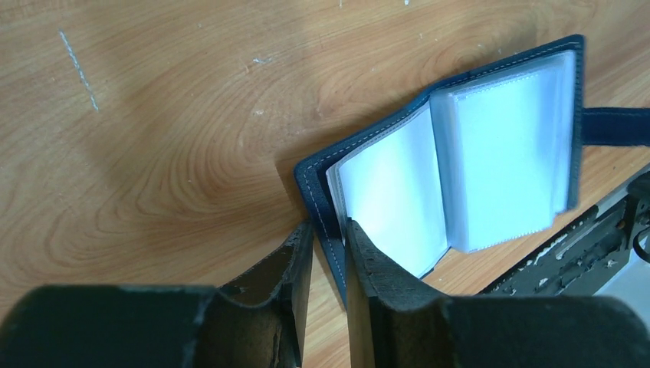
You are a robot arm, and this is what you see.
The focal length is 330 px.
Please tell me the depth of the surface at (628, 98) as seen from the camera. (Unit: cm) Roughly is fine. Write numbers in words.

Twenty-six centimetres.

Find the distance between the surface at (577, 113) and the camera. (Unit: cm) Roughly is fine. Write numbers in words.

Sixteen centimetres.

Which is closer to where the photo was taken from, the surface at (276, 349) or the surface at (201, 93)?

The surface at (276, 349).

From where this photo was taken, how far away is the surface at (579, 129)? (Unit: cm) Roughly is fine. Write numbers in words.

Seventeen centimetres.

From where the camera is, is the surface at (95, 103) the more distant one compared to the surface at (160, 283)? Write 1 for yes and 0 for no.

0

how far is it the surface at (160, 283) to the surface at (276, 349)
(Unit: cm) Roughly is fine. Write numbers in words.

Nine centimetres.

